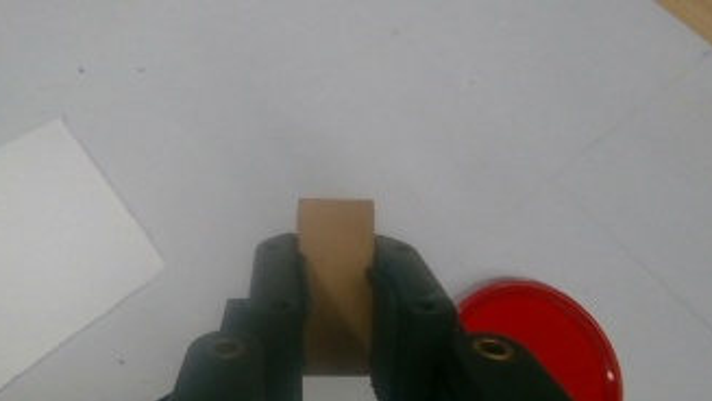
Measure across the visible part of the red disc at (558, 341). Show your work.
Actual size ≈ 6.8 cm
Edge pixels: (479, 286), (622, 386)
Size in the image = √((622 − 479)² + (386 − 286)²) = 174 px
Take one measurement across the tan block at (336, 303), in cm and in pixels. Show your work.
Actual size ≈ 3.7 cm
Edge pixels: (336, 199), (336, 373)
Size in the image = 373 − 199 = 174 px
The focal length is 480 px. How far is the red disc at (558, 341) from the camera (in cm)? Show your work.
Depth = focal length × actual size / size in the image = 480 × 6.8 / 174 = 18.8 cm
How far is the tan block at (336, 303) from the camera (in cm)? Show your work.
Depth = focal length × actual size / size in the image = 480 × 3.7 / 174 = 10.2 cm
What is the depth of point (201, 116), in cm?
24.2
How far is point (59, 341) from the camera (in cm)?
19.8
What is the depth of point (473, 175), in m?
0.24
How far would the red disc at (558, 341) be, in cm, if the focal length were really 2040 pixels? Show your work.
Depth = focal length × actual size / size in the image = 2040 × 6.8 / 174 = 79.7 cm
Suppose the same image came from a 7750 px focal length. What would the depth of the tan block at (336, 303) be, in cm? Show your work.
Depth = focal length × actual size / size in the image = 7750 × 3.7 / 174 = 164.8 cm
